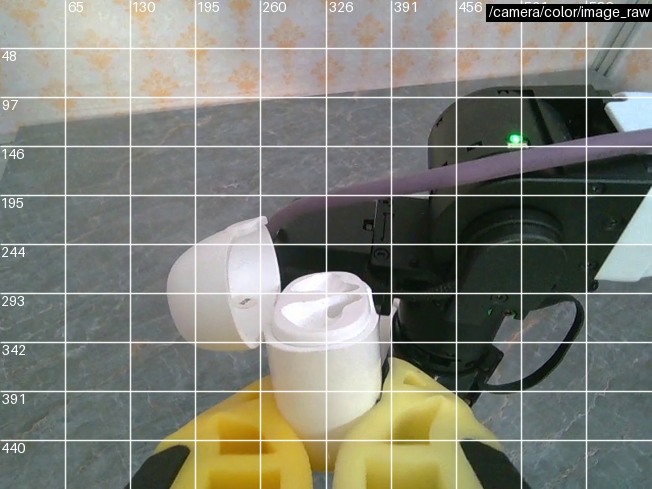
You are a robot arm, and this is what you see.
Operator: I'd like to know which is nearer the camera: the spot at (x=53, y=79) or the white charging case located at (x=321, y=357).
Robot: the white charging case located at (x=321, y=357)
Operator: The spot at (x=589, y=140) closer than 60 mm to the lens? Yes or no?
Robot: no
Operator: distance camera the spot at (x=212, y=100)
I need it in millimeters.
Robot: 684 mm
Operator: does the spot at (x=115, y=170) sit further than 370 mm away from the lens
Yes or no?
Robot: yes
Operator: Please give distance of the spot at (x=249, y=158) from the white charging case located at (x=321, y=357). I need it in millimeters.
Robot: 552 mm
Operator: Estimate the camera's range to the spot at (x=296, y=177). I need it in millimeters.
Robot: 560 mm
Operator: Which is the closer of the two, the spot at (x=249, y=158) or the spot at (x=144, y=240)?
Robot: the spot at (x=144, y=240)
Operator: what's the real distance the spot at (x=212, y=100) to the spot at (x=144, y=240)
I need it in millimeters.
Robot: 325 mm
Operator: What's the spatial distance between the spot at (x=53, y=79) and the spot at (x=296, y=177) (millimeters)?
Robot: 396 mm
